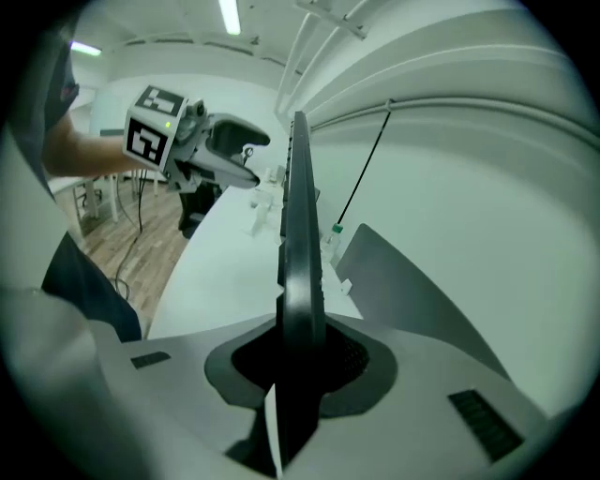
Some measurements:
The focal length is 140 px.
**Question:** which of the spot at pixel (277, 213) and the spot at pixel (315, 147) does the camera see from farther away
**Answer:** The spot at pixel (315, 147)

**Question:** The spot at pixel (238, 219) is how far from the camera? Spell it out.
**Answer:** Twenty-eight inches

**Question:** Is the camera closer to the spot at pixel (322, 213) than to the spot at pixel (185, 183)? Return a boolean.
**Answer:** False

